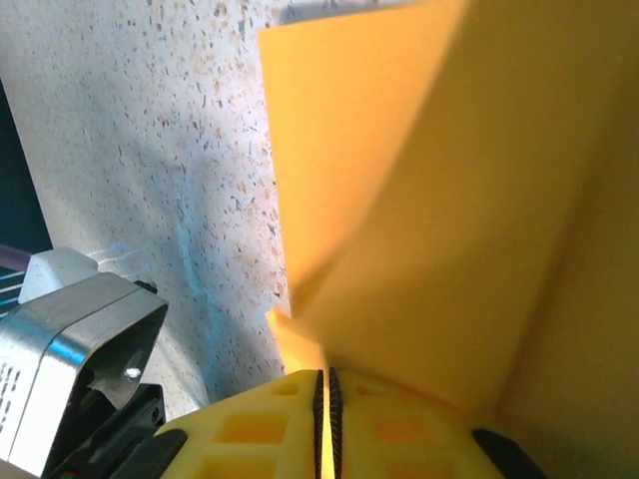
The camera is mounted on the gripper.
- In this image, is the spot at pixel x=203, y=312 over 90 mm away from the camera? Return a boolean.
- True
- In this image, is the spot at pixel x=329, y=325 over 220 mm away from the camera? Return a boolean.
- False
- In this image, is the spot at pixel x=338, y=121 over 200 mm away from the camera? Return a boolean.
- False
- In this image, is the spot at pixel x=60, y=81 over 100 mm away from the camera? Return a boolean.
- True
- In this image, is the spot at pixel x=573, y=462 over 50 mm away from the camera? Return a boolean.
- True
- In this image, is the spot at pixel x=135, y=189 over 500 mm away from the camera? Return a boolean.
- False
